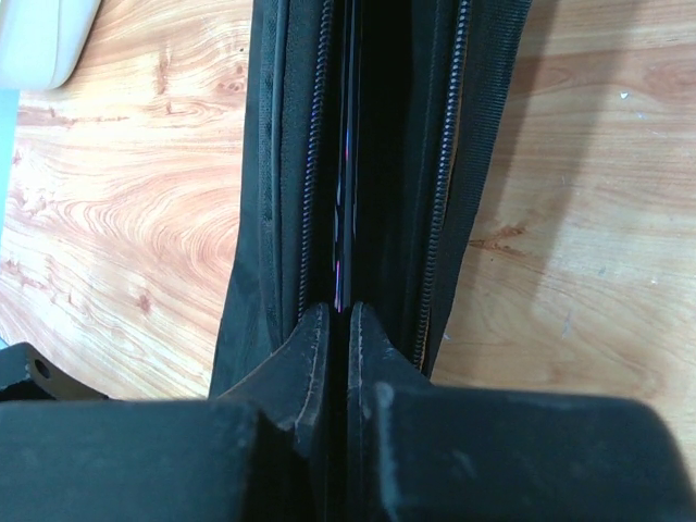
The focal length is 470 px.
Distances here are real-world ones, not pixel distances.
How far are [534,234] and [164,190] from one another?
0.838 feet

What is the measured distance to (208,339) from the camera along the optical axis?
0.288 metres

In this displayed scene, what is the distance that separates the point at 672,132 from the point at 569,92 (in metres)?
0.036

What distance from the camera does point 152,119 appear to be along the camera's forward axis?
0.344 meters

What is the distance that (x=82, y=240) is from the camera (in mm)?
407

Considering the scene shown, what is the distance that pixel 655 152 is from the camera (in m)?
0.150

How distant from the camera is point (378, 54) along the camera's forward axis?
0.414 feet

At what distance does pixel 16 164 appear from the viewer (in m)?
0.529

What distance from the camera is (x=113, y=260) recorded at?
1.211ft

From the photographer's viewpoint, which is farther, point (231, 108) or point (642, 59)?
point (231, 108)

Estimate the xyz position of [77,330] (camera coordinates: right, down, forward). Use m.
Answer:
(-0.238, 0.061, 0.404)

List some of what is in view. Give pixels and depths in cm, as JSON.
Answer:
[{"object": "zipper rows", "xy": [307, 237], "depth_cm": 12.5}]

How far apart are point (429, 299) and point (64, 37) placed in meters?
0.429

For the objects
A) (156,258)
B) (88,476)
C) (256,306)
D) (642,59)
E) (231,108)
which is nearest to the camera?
(88,476)

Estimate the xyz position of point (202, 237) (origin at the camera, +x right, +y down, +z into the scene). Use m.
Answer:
(-0.093, -0.015, 0.296)

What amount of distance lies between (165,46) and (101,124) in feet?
0.350

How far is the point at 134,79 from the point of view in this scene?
365mm

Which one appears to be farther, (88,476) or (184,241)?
(184,241)
